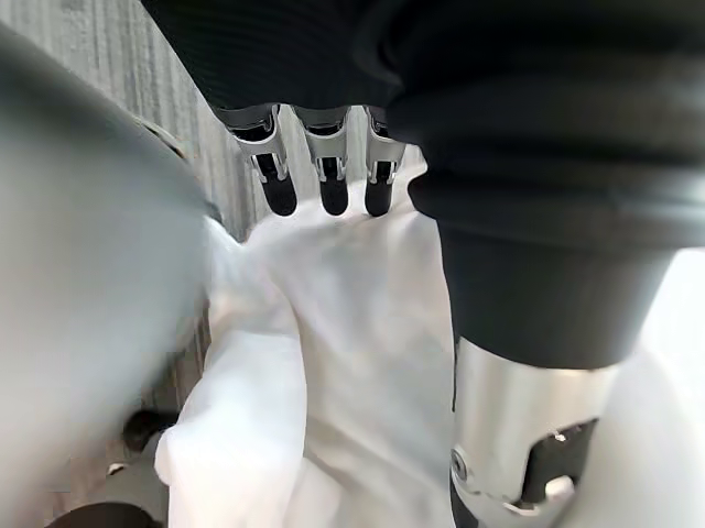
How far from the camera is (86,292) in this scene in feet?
0.41

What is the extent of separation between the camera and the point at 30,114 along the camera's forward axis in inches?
4.30

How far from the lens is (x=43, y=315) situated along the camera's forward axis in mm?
113

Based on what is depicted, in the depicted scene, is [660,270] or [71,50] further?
[71,50]

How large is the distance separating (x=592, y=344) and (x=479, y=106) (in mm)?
48

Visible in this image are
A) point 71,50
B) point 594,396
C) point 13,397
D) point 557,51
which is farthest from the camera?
point 71,50

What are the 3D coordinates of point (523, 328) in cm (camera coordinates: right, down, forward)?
(3.2, 1.0, 6.5)

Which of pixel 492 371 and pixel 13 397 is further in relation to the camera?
pixel 13 397

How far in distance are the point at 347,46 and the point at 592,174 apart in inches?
1.94

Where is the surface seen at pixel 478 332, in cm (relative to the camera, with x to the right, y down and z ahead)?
(2.5, 1.3, 7.2)

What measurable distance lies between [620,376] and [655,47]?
0.14 meters

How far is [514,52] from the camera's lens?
0.05 metres

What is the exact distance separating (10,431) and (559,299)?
0.18m

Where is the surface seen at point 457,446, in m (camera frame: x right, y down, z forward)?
(0.024, 0.043, 0.084)

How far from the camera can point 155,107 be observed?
1.732 feet

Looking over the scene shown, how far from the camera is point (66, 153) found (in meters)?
0.12

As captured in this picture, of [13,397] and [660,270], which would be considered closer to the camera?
[660,270]

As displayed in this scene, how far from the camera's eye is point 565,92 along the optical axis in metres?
0.04

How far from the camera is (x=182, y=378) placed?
581mm

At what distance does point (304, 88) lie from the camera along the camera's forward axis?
81 millimetres

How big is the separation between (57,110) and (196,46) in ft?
0.27

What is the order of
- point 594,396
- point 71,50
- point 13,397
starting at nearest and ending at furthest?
1. point 594,396
2. point 13,397
3. point 71,50

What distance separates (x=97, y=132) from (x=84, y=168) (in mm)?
15
